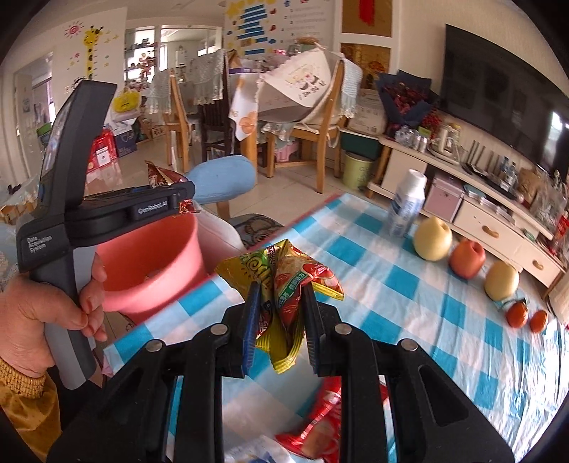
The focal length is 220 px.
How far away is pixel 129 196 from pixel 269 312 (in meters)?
0.11

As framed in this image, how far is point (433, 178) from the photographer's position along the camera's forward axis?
1.06 m

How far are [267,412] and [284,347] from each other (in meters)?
0.14

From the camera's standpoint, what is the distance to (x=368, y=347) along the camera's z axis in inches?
2.48

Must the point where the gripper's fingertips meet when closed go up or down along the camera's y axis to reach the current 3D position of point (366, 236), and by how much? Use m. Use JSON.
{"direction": "up", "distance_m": 0.029}

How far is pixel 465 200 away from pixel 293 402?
1.40 m

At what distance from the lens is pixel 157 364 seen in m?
0.05

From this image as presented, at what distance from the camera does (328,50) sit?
85.6 cm

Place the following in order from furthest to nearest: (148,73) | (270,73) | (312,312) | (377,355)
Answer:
(148,73) > (270,73) > (312,312) > (377,355)

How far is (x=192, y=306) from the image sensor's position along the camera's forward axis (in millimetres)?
257

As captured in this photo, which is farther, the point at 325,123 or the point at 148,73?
the point at 148,73

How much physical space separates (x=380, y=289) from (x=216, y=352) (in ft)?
0.96

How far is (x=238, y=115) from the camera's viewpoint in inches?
44.49

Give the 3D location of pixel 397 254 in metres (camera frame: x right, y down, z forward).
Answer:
(0.216, 0.041, 0.362)

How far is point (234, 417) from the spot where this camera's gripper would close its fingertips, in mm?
159

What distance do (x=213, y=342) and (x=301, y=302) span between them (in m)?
0.05

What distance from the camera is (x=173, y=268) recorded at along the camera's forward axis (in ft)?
0.80

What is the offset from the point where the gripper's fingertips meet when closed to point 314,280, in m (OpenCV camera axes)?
(0.018, -0.009, -0.009)

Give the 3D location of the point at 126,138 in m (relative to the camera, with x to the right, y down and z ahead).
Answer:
(-2.072, -1.258, 2.169)

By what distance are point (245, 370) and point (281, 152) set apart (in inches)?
72.12

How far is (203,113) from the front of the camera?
1382 mm

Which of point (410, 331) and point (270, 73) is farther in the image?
point (270, 73)

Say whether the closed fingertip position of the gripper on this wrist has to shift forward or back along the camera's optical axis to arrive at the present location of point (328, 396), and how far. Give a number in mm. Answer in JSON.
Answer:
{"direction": "forward", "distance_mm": 36}

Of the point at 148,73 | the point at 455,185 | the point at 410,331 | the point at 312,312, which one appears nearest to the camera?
the point at 312,312

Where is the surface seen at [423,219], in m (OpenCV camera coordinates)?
(0.925, -0.082, 1.205)

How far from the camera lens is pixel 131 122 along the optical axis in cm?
219.5

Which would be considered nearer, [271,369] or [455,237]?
[271,369]
